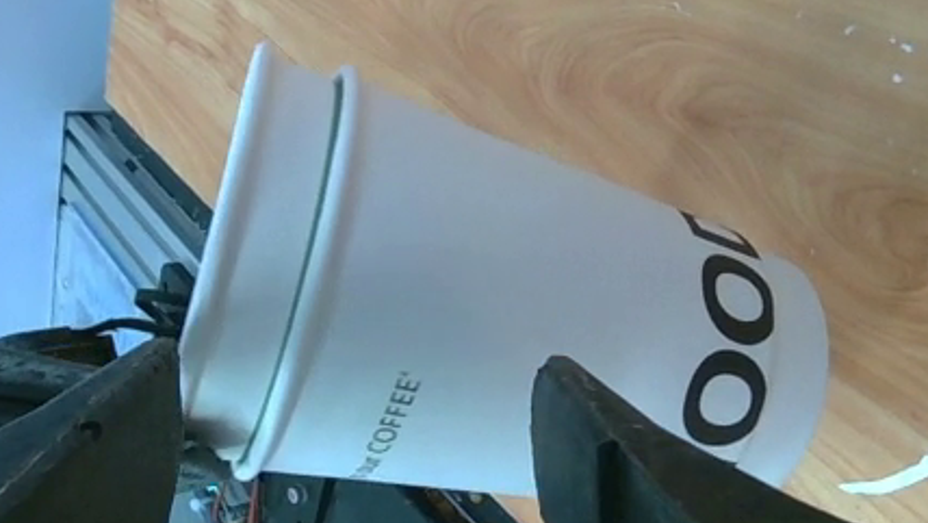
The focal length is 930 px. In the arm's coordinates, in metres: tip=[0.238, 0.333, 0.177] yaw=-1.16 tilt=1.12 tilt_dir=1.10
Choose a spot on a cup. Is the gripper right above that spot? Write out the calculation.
Cup: pixel (501, 324)
Going straight down, the gripper lands at: (477, 342)
Error right in the image ≈ -0.001 m
Error up in the image ≈ 0.003 m
Image right, in the arm's axes = (cos(yaw), sin(yaw)) = (cos(-1.16), sin(-1.16)) = (0.399, -0.917)
Image up, in the arm's axes = (-sin(yaw), cos(yaw)) = (0.917, 0.399)
Move = error right * image right + error up * image up = -0.001 * (0.399, -0.917) + 0.003 * (0.917, 0.399) = (0.002, 0.002) m
Target = tip + move = (0.238, 0.333) + (0.002, 0.002) = (0.240, 0.335) m
Distance to move = sqrt(0.002^2 + 0.002^2) = 0.003 m
Lined up (within 0.02 m)? 0.003 < 0.02, so yes
